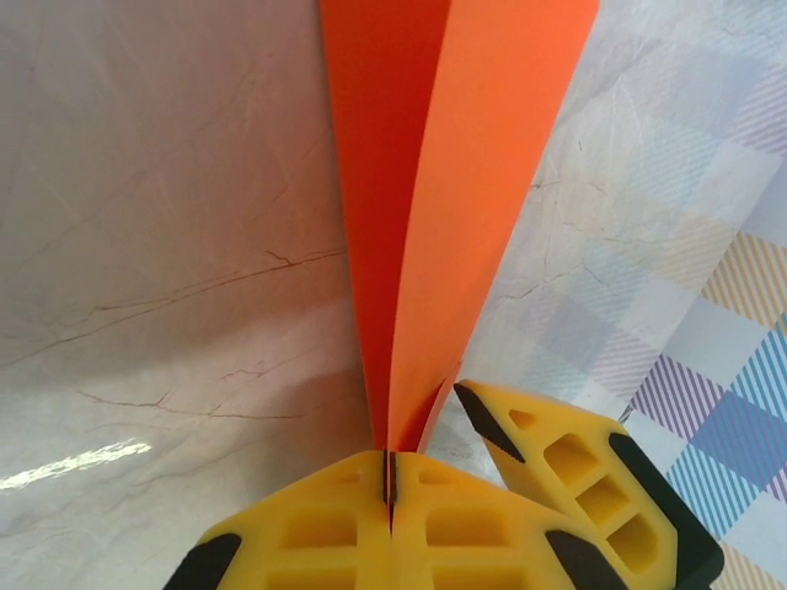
Prompt: Which way is the orange sheet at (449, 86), left or right of the gripper jaws? Answer in JSON.
Response: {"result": "right"}

Prompt: From the fingertips, how far forward (along the gripper axis) is the orange sheet? Answer in meters. Answer in JSON.
Response: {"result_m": 0.035}

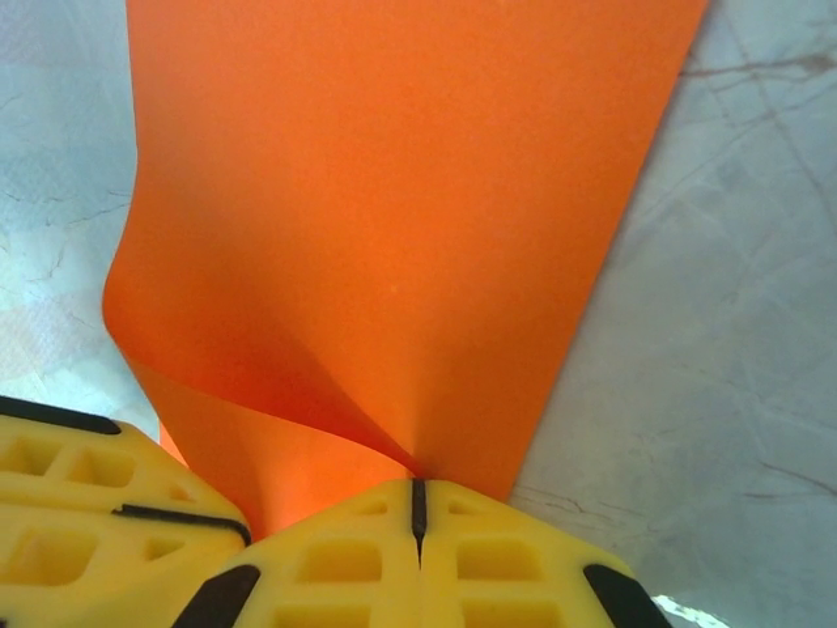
Prompt: From the fingertips, how far forward (along the gripper axis) is the orange sheet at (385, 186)? Answer in meters. Answer in JSON.
Response: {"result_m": 0.010}

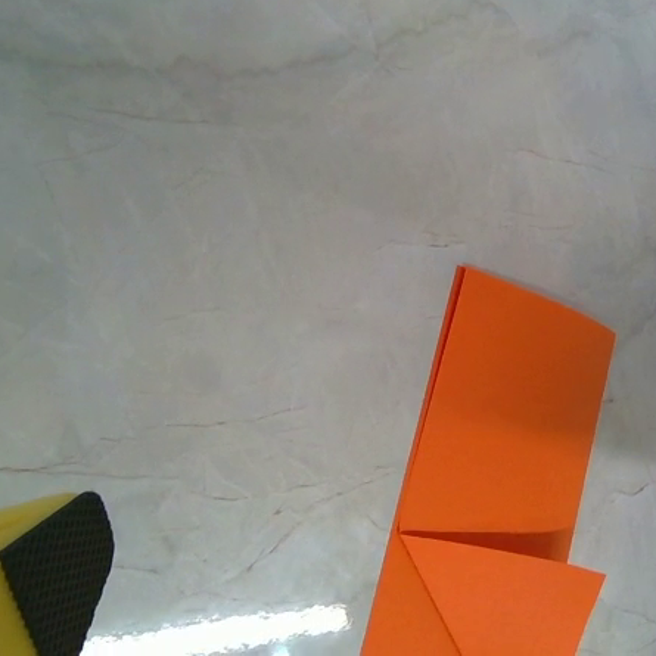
Prompt: From the fingertips, how far forward (along the gripper axis) is the orange sheet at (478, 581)? Answer in meters. Answer in JSON.
Response: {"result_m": 0.092}

